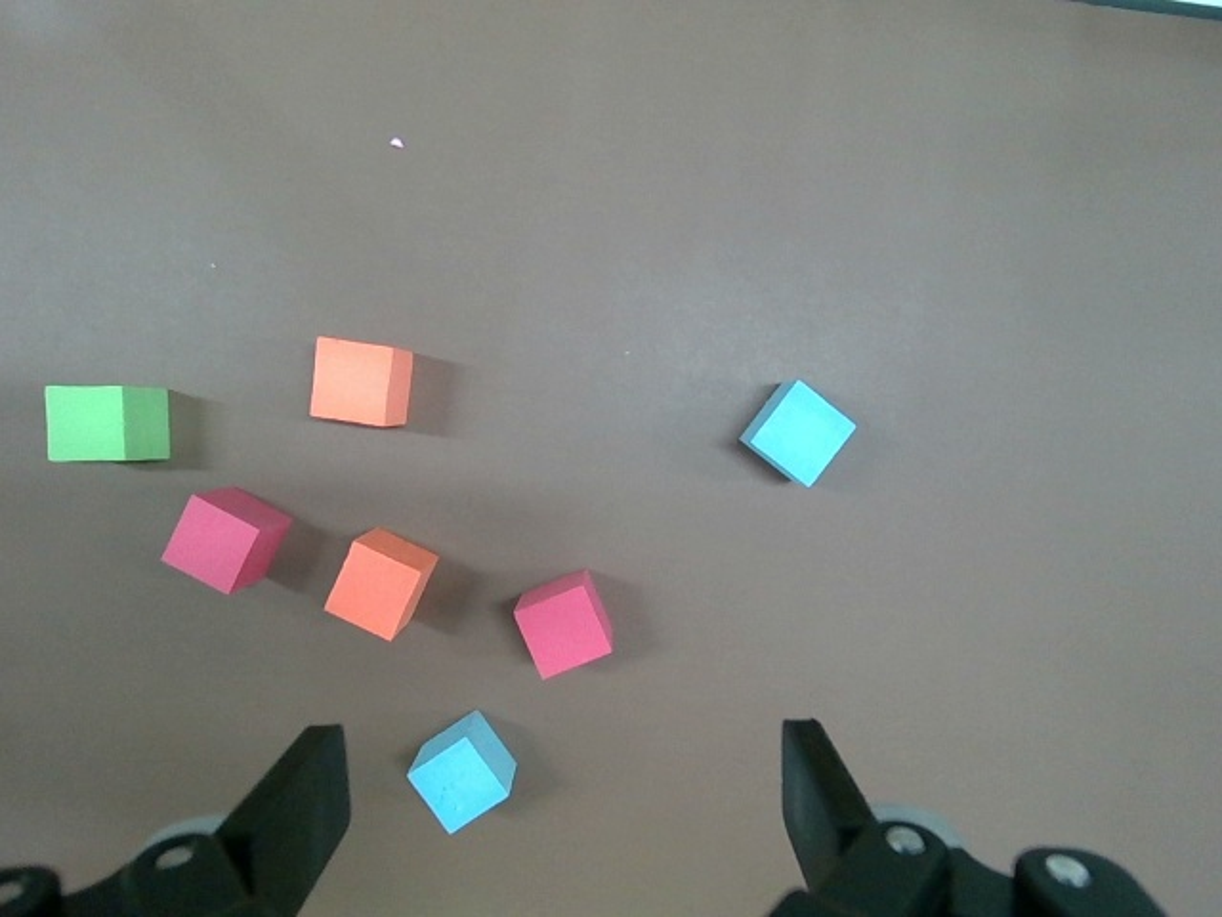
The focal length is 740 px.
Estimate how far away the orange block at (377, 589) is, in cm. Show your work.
Physical span ≈ 7.5 cm
Edge pixels: (361, 625), (401, 539)
Apparent span = √((401 − 361)² + (625 − 539)²) = 95 px
Distance = focal length × physical span / apparent span = 740 × 7.5 / 95 = 58.4 cm
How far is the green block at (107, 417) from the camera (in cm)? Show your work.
Physical span ≈ 5.6 cm
Edge pixels: (107, 386), (107, 459)
Apparent span = 459 − 386 = 73 px
Distance = focal length × physical span / apparent span = 740 × 5.6 / 73 = 56.8 cm
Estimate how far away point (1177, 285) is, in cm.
61.0
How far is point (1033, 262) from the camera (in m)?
0.610
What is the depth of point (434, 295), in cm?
61.8
